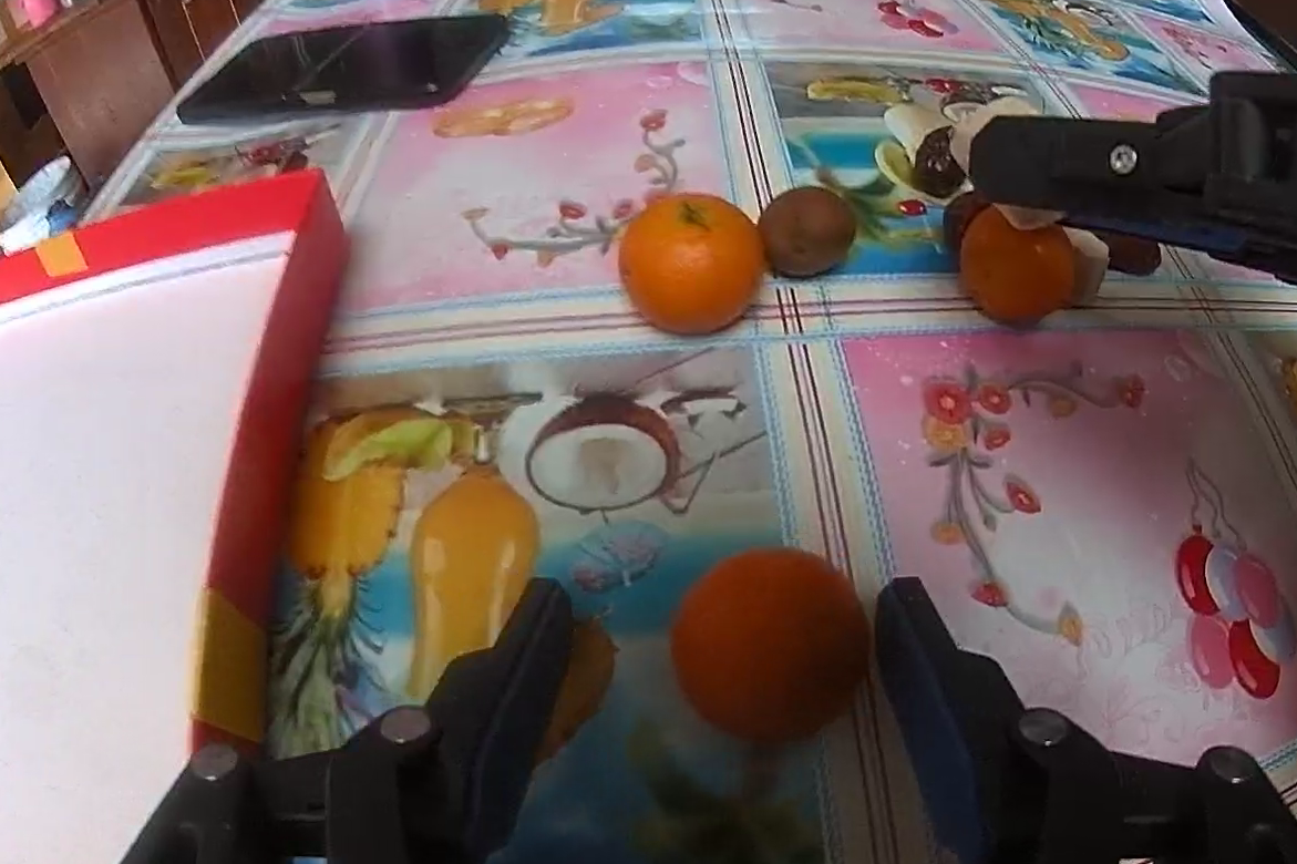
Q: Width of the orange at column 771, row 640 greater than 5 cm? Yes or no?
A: no
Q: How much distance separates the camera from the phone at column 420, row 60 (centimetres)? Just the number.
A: 24.6
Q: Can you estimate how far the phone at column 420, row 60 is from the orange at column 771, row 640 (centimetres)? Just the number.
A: 27.5
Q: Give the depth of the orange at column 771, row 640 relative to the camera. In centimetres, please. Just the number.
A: 10.5
